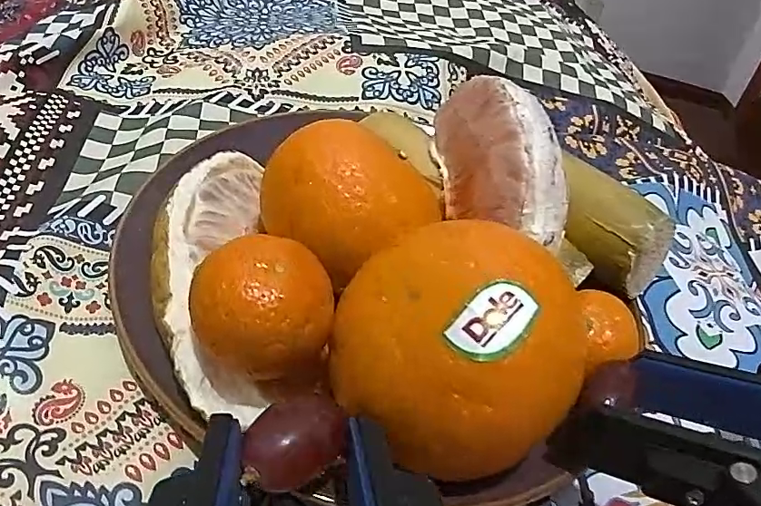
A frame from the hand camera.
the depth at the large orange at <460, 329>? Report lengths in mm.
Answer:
approx. 112 millimeters
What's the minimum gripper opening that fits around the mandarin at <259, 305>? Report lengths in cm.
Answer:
approx. 3.5 centimeters
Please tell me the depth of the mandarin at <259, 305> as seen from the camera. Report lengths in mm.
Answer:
approx. 130 millimeters
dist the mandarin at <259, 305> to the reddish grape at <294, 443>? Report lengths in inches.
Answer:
approx. 1.3 inches
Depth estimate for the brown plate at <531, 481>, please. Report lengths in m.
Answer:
approx. 0.136 meters
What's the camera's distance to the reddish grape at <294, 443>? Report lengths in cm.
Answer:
approx. 11.9 centimeters
